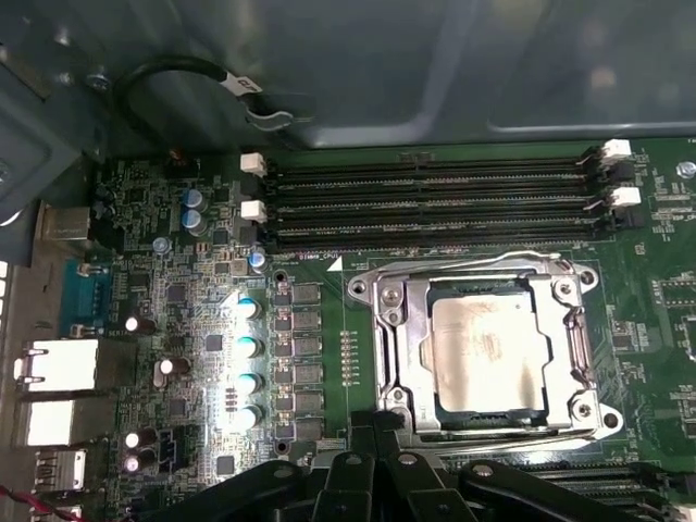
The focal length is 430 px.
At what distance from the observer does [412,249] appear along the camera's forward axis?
18.0 centimetres

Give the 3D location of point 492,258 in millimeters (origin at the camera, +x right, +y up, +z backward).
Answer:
(60, 3, -177)

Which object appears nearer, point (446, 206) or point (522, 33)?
point (522, 33)

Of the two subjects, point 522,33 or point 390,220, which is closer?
point 522,33

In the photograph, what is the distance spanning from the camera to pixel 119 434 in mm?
164

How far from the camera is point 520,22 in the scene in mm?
126

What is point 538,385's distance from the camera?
0.529 feet

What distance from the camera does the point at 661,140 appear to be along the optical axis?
191mm

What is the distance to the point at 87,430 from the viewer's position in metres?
0.148

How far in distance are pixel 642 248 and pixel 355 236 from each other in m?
0.121

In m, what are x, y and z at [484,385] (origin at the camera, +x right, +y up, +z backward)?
(0.052, -0.045, -0.161)

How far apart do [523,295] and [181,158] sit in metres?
0.148

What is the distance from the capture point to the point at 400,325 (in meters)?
0.168

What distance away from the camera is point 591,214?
0.179 metres

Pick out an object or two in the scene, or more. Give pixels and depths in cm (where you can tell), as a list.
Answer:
- wire lever [479,260]
- cpu cover [566,299]: 17.0 cm
- black cable [172,64]

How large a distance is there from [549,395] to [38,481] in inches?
7.28

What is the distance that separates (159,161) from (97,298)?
6.4 cm

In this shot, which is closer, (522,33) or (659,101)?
(522,33)
